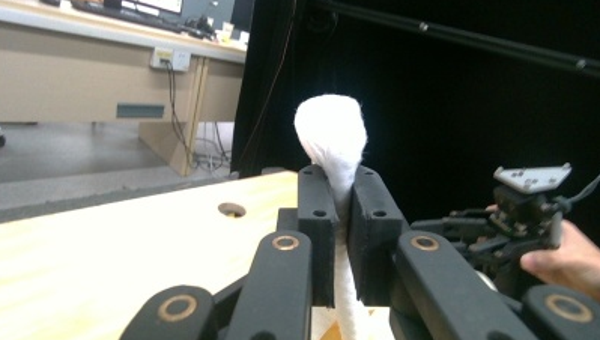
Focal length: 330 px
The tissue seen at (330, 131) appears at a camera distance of 97 millimetres.
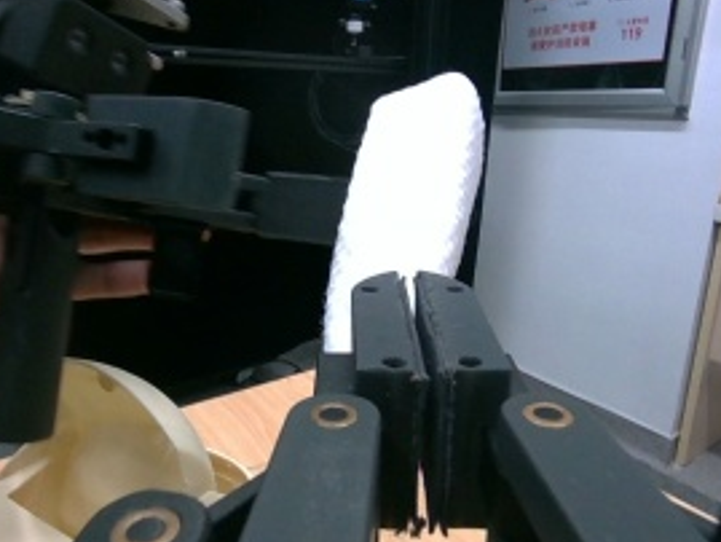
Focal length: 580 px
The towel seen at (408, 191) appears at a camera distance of 139 millimetres.
